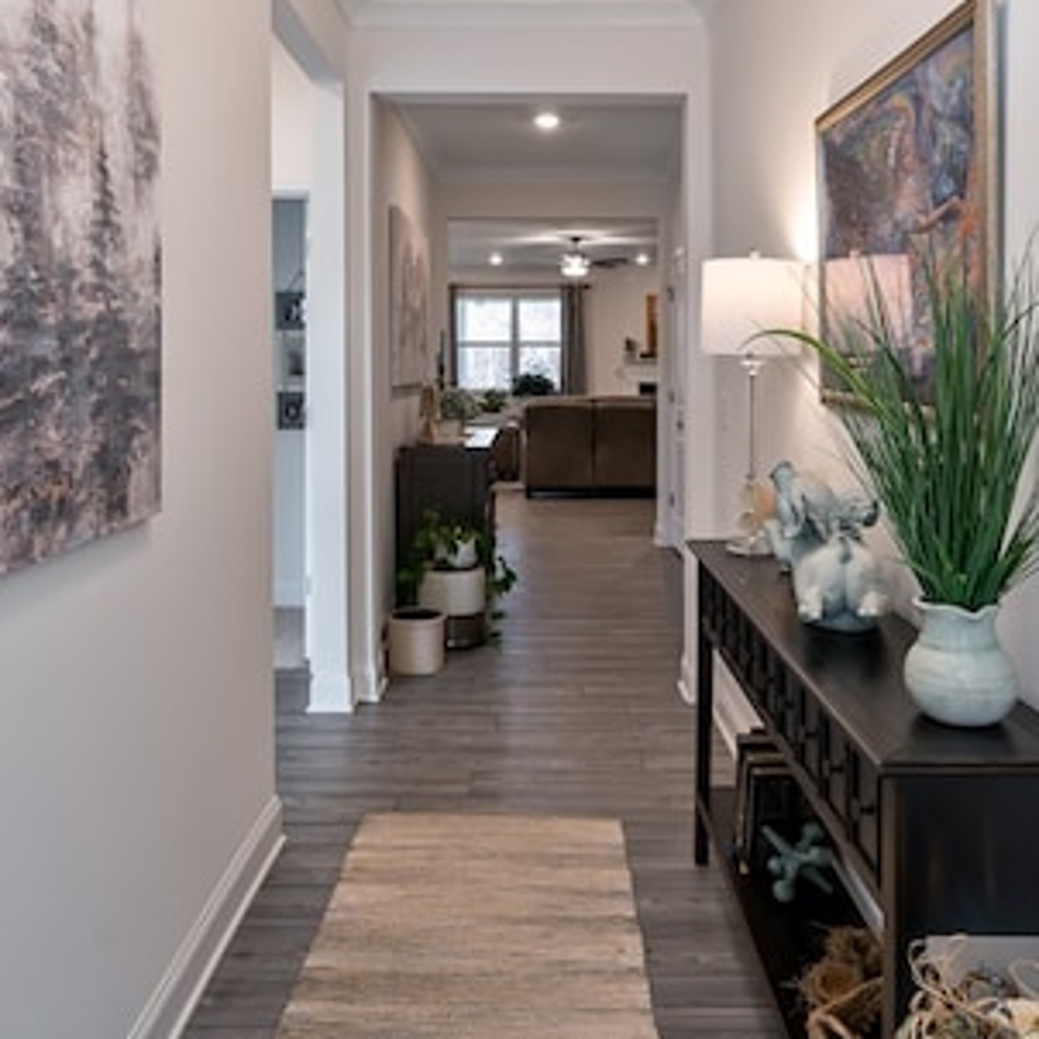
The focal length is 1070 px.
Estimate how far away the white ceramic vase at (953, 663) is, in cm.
138.4
